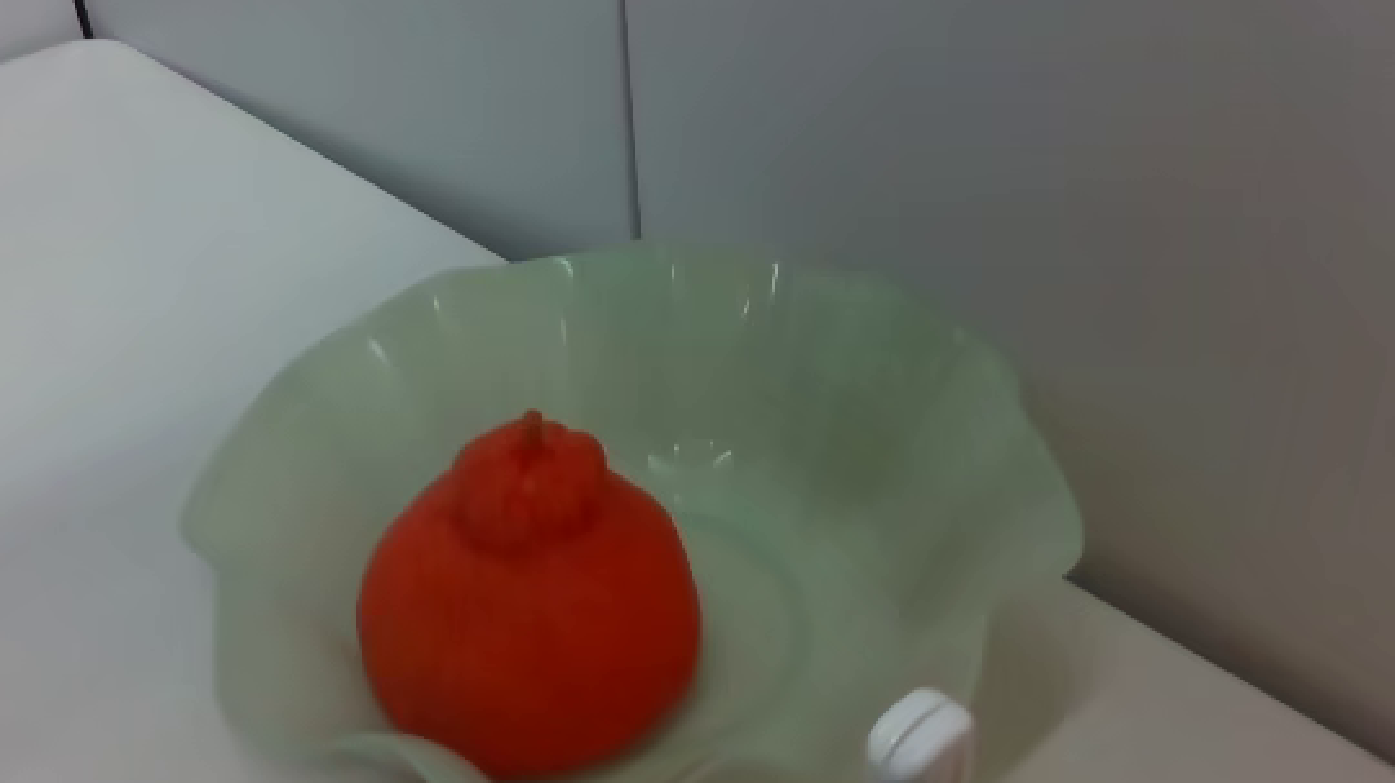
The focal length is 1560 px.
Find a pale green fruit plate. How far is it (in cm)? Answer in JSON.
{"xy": [877, 407], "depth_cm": 43.5}
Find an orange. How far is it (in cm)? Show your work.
Position in the image: (530, 613)
Edges: (413, 500), (649, 736)
Size in pixels = sqrt((649 - 413)**2 + (736 - 500)**2) = 334 px
Actual size ~ 7.9 cm
Distance = focal length * actual size / size in pixels = 1560 * 7.9 / 334 = 36.9 cm
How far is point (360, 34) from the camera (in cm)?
62.4
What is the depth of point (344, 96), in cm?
65.3
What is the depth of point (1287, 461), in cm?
37.4
